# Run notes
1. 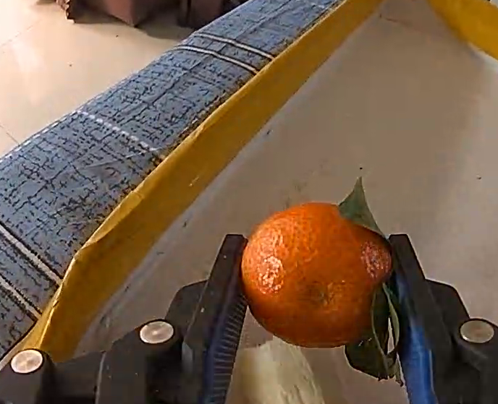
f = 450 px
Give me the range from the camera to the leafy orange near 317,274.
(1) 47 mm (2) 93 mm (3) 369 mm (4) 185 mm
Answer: (2)
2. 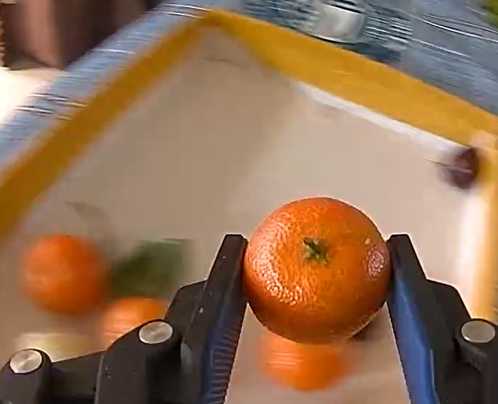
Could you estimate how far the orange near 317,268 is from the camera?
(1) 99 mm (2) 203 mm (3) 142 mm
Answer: (1)
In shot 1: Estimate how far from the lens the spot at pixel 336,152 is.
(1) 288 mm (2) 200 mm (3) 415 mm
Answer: (2)
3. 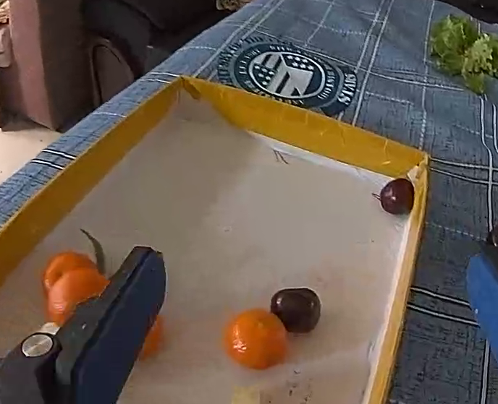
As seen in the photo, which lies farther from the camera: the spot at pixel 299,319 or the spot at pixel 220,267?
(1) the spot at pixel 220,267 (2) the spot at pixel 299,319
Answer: (1)
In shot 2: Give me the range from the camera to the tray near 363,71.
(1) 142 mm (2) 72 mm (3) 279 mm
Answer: (3)
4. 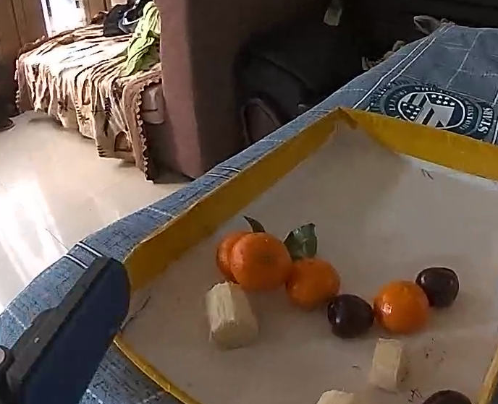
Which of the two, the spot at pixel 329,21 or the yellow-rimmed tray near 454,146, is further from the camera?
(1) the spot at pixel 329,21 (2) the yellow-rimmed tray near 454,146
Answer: (1)
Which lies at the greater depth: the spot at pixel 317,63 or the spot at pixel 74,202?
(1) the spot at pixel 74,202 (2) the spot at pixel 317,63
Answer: (1)
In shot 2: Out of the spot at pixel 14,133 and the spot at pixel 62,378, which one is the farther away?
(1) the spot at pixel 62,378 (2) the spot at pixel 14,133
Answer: (2)
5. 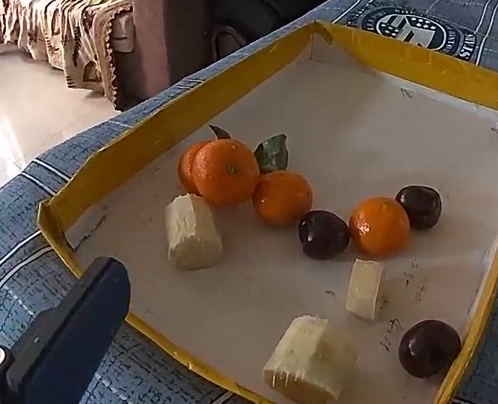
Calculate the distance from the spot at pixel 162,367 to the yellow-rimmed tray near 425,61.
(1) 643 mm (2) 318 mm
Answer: (2)
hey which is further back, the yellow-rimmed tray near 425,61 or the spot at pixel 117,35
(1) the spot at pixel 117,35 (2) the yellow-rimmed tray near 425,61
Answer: (1)
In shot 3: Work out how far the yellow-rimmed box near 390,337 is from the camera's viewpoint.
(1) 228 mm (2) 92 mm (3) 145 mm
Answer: (1)
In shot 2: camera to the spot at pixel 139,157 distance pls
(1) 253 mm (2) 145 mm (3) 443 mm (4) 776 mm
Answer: (1)
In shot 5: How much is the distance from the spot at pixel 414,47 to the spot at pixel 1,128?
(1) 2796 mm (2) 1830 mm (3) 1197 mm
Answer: (2)
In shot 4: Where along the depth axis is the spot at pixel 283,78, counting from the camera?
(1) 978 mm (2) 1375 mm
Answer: (2)
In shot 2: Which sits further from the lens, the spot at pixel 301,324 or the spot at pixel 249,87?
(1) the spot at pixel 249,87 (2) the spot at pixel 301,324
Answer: (1)
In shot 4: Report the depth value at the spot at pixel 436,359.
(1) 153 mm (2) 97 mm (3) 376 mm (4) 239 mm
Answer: (4)
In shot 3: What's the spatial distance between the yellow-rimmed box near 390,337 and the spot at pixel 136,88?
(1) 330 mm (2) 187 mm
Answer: (1)
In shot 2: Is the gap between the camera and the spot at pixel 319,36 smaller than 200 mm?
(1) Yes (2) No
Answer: (2)
